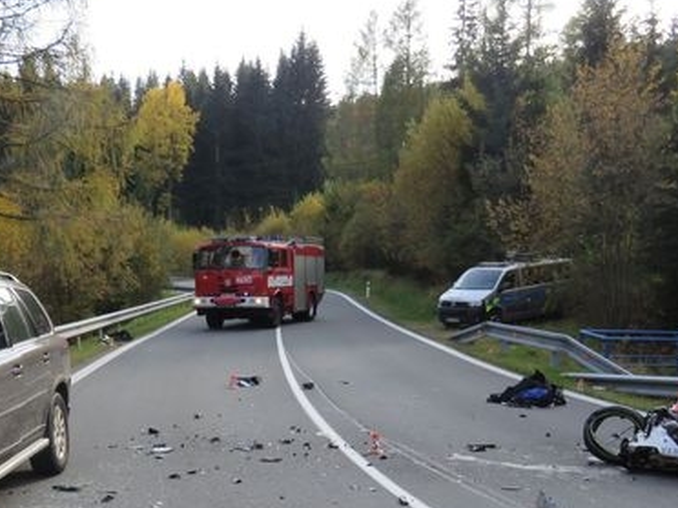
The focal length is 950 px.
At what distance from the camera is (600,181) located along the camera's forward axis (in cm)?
2749

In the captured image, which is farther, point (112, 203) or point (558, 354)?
point (112, 203)

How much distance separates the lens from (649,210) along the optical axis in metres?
27.3

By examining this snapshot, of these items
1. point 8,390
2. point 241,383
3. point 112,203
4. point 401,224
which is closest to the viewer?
point 8,390

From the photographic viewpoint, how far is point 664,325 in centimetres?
2788

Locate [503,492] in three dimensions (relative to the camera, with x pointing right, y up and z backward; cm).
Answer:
(139, -204, -817)

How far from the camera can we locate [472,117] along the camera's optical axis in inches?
1845

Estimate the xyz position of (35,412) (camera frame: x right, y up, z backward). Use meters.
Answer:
(-2.59, -1.35, -7.82)

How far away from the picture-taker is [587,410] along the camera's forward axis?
1361 cm

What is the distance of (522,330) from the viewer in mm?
21991

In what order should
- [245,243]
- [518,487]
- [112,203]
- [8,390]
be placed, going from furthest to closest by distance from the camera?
[245,243] → [112,203] → [518,487] → [8,390]

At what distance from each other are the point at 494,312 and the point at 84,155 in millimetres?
14451

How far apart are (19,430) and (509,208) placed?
2875cm

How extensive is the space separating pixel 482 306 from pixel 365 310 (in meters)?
13.4

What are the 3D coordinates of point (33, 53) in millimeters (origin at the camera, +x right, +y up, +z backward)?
(-7008, 4595, -21675)

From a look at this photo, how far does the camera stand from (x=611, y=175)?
2749 centimetres

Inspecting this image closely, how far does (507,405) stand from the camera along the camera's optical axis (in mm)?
13926

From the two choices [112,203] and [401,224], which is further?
[401,224]

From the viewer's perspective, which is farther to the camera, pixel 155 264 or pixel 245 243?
pixel 155 264

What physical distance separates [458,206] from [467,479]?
3898cm

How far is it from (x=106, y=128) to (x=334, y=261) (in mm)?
54107

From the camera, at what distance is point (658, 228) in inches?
1062

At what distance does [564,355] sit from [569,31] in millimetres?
41739
